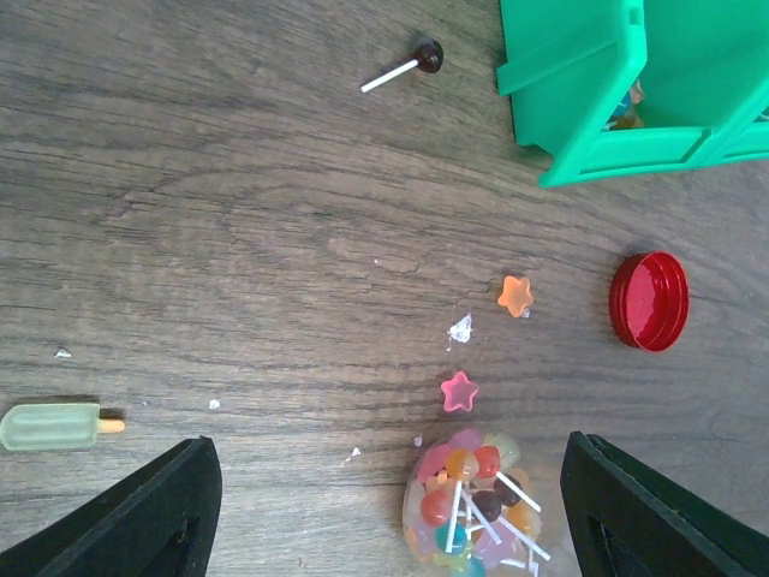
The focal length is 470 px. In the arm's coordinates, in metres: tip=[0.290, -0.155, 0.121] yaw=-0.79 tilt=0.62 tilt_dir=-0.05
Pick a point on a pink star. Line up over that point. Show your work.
Pink star: at (460, 390)
Spot straight below the gripper: (263, 370)
Offset right in the picture: about 0.096 m
Offset up in the picture: about -0.019 m
Picture right, in the arm's axes = (cos(yaw), sin(yaw)) = (cos(-0.79), sin(-0.79)) = (0.704, -0.710)
Picture up, in the arm's axes = (-sin(yaw), cos(yaw)) = (0.710, 0.704)
Move = offset right * picture right + offset up * picture up = 0.096 * (0.704, -0.710) + (-0.019) * (0.710, 0.704) = (0.054, -0.082) m
Target = tip + move = (0.290, -0.155) + (0.054, -0.082) = (0.344, -0.237) m
Distance to move = sqrt(0.054^2 + (-0.082)^2) = 0.098 m
Lined up already (within 0.02 m)? 0.098 >= 0.02, so no
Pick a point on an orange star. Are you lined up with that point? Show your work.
Orange star: at (517, 299)
Spot straight below the gripper: (263, 370)
Offset right in the picture: about 0.132 m
Offset up in the picture: about 0.025 m
Picture right, in the arm's axes = (cos(yaw), sin(yaw)) = (cos(-0.79), sin(-0.79)) = (0.704, -0.710)
Picture up, in the arm's axes = (-sin(yaw), cos(yaw)) = (0.710, 0.704)
Move = offset right * picture right + offset up * picture up = 0.132 * (0.704, -0.710) + 0.025 * (0.710, 0.704) = (0.111, -0.076) m
Target = tip + move = (0.290, -0.155) + (0.111, -0.076) = (0.401, -0.231) m
Distance to move = sqrt(0.111^2 + (-0.076)^2) = 0.135 m
Lined up (within 0.02 m)? 0.135 >= 0.02, so no
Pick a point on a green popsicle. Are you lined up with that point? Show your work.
Green popsicle: at (65, 426)
Spot straight below the gripper: (263, 370)
Offset right in the picture: about -0.070 m
Offset up in the picture: about -0.012 m
Picture right, in the arm's axes = (cos(yaw), sin(yaw)) = (cos(-0.79), sin(-0.79)) = (0.704, -0.710)
Picture up, in the arm's axes = (-sin(yaw), cos(yaw)) = (0.710, 0.704)
Move = offset right * picture right + offset up * picture up = -0.070 * (0.704, -0.710) + (-0.012) * (0.710, 0.704) = (-0.058, 0.041) m
Target = tip + move = (0.290, -0.155) + (-0.058, 0.041) = (0.232, -0.114) m
Distance to move = sqrt((-0.058)^2 + 0.041^2) = 0.071 m
Lined up (within 0.02 m)? 0.071 >= 0.02, so no
